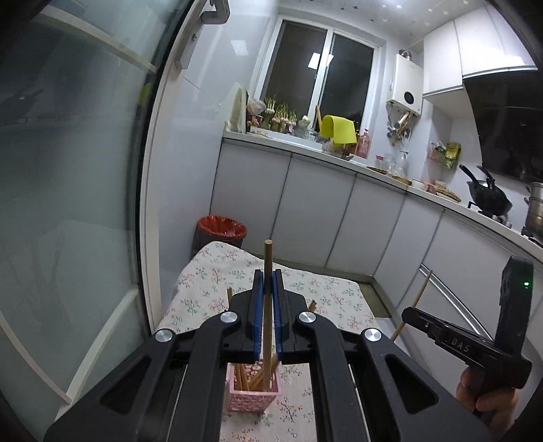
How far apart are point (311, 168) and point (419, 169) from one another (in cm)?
101.8

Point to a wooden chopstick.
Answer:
(268, 265)

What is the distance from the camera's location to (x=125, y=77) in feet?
0.53

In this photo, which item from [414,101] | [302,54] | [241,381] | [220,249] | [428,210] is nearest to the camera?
[241,381]

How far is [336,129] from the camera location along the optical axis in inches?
49.12

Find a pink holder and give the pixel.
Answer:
(253,391)

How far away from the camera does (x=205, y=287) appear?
0.55m

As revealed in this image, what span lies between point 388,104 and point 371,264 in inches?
54.65

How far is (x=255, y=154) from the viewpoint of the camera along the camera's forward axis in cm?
111.9

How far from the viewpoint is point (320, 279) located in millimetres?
742

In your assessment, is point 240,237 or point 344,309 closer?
point 344,309

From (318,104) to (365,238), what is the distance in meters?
1.23

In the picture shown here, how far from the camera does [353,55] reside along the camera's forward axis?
142.2 centimetres

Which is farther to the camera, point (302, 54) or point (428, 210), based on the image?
point (302, 54)

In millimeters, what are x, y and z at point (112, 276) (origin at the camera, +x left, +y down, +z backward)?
(236, 79, -246)

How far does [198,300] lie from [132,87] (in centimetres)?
48.8

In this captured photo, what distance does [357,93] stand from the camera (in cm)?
155.4

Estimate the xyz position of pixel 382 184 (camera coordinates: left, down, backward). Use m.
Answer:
(-0.710, -0.249, -1.142)

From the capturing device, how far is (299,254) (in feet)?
4.30

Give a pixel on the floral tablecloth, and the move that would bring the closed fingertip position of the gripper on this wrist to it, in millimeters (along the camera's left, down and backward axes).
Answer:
[210, 272], offset (173, 109, -476)
